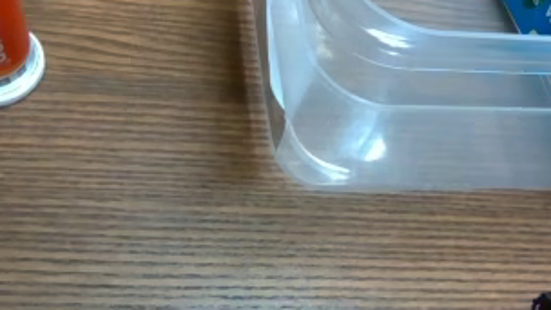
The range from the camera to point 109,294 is 181 millimetres.
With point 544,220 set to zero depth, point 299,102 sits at -67 millimetres.
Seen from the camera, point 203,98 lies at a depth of 219 millimetres.
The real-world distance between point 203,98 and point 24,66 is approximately 64 millimetres.
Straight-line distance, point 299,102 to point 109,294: 84 millimetres.
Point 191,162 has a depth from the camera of 207 millimetres.
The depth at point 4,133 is 196 millimetres.
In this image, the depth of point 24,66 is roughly 198 millimetres.
